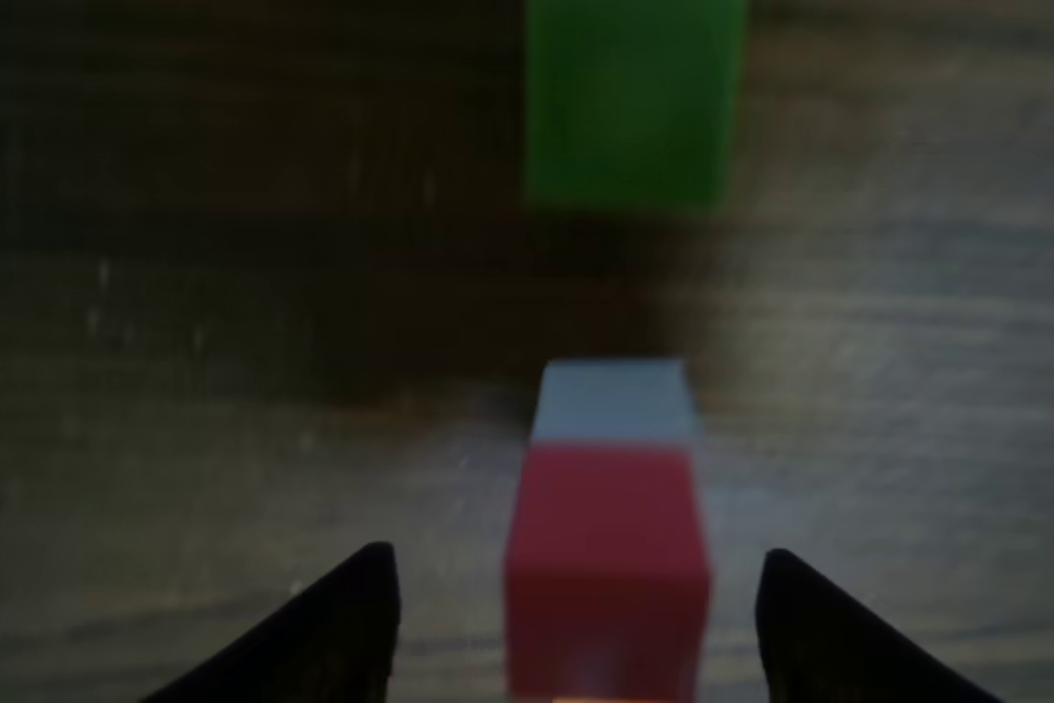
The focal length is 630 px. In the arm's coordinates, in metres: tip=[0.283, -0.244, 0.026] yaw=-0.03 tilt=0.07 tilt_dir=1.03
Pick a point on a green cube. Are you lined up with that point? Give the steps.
Green cube: at (623, 98)
Where the gripper would land: (571, 587)
Offset right in the picture ≈ 0.007 m
Offset up in the picture ≈ 0.069 m
Picture right, in the arm's axes = (cos(yaw), sin(yaw)) = (cos(-0.03), sin(-0.03)) = (1.000, -0.030)
Picture up, in the arm's axes = (-sin(yaw), cos(yaw)) = (0.030, 1.000)
Move = offset right × picture right + offset up × picture up = 0.007 × (1.000, -0.030) + 0.069 × (0.030, 1.000) = (0.009, 0.069) m
Goal = tip + move = (0.283, -0.244) + (0.009, 0.069) = (0.292, -0.175) m
Length of the move = √(0.009² + 0.069²) = 0.070 m
Lined up (within 0.02 m)? 0.070 ≥ 0.02, so no
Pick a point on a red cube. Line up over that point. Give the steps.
Red cube: at (604, 575)
Where the gripper would land: (571, 587)
Offset right in the picture ≈ 0.005 m
Offset up in the picture ≈ 0.016 m
Picture right, in the arm's axes = (cos(yaw), sin(yaw)) = (cos(-0.03), sin(-0.03)) = (1.000, -0.030)
Picture up, in the arm's axes = (-sin(yaw), cos(yaw)) = (0.030, 1.000)
Move = offset right × picture right + offset up × picture up = 0.005 × (1.000, -0.030) + 0.016 × (0.030, 1.000) = (0.005, 0.016) m
Goal = tip + move = (0.283, -0.244) + (0.005, 0.016) = (0.288, -0.228) m
Length of the move = √(0.005² + 0.016²) = 0.017 m
Lined up before moving (within 0.02 m)? 0.017 < 0.02, so yes
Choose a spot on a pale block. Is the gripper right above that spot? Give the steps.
Pale block: at (617, 403)
Where the gripper would land: (571, 587)
Offset right in the picture ≈ 0.007 m
Offset up in the picture ≈ 0.020 m
Picture right, in the arm's axes = (cos(yaw), sin(yaw)) = (cos(-0.03), sin(-0.03)) = (1.000, -0.030)
Picture up, in the arm's axes = (-sin(yaw), cos(yaw)) = (0.030, 1.000)
Move = offset right × picture right + offset up × picture up = 0.007 × (1.000, -0.030) + 0.020 × (0.030, 1.000) = (0.008, 0.020) m
Goal = tip + move = (0.283, -0.244) + (0.008, 0.020) = (0.291, -0.224) m
Length of the move = √(0.008² + 0.020²) = 0.022 m
Lined up (within 0.02 m)? 0.022 ≥ 0.02, so no
